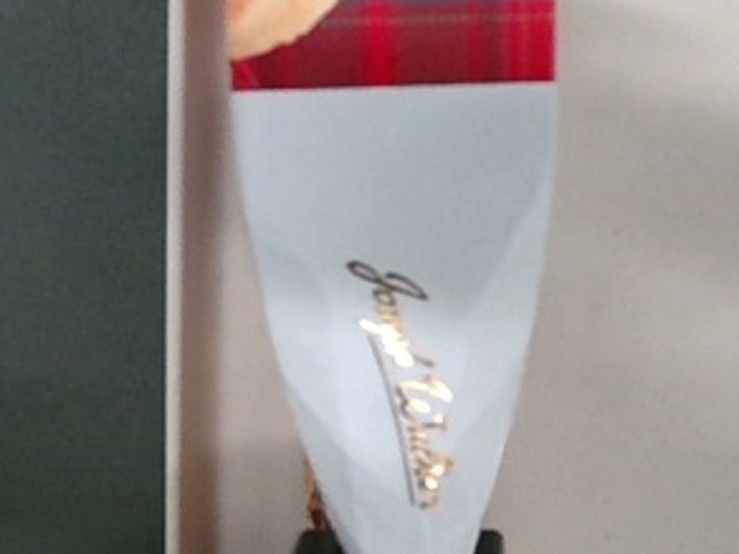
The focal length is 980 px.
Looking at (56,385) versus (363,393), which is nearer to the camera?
(363,393)

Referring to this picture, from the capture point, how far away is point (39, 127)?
0.672ft

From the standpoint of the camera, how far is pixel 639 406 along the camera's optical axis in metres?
0.225

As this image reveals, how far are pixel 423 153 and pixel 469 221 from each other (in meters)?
0.010

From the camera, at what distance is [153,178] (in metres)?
0.209

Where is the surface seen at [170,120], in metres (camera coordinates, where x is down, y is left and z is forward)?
(-0.031, 0.039, 0.198)

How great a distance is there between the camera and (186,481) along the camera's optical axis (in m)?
0.220

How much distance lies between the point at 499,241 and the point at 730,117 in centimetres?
10.9

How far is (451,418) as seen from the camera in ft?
0.407

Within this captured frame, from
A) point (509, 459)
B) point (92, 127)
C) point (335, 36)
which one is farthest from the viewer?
point (509, 459)

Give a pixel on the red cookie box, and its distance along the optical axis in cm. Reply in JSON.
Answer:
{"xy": [393, 244], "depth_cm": 12.2}

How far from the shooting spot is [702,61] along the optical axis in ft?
0.666

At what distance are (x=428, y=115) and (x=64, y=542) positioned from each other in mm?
160

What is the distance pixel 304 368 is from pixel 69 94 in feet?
0.342

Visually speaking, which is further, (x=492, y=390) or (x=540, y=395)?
(x=540, y=395)

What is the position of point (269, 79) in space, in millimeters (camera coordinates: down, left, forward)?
(-24, 12, 120)

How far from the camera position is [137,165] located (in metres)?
0.207

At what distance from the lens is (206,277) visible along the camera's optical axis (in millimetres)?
214
